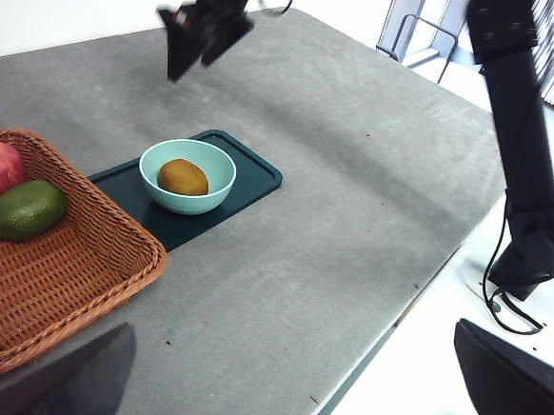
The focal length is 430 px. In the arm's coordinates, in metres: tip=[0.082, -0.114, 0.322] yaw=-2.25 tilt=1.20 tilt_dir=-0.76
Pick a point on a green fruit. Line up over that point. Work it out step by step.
Green fruit: pixel (26, 210)
Spot straight below the gripper: below the image
Error right in the image ≈ -0.245 m
Error up in the image ≈ 0.281 m
Image right, in the arm's axes = (cos(yaw), sin(yaw)) = (cos(-2.25), sin(-2.25)) = (-0.628, -0.778)
Image up, in the arm's axes = (-sin(yaw), cos(yaw)) = (0.778, -0.628)
Move = error right × image right + error up × image up = -0.245 × (-0.628, -0.778) + 0.281 × (0.778, -0.628) = (0.372, 0.014) m
Target = tip + move = (0.082, -0.114) + (0.372, 0.014) = (0.454, -0.100) m
Distance to move = √(0.372² + 0.014²) = 0.372 m
Lined up already (within 0.02 m)? 0.372 ≥ 0.02, so no
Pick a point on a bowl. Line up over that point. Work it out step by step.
Bowl: pixel (187, 203)
Spot straight below the gripper: below the image
Error right in the image ≈ -0.091 m
Error up in the image ≈ 0.352 m
Image right, in the arm's axes = (cos(yaw), sin(yaw)) = (cos(-2.25), sin(-2.25)) = (-0.628, -0.778)
Image up, in the arm's axes = (-sin(yaw), cos(yaw)) = (0.778, -0.628)
Move = error right × image right + error up × image up = -0.091 × (-0.628, -0.778) + 0.352 × (0.778, -0.628) = (0.331, -0.150) m
Target = tip + move = (0.082, -0.114) + (0.331, -0.150) = (0.413, -0.264) m
Distance to move = √(0.331² + (-0.150)²) = 0.363 m
Lined up already (within 0.02 m)? 0.363 ≥ 0.02, so no
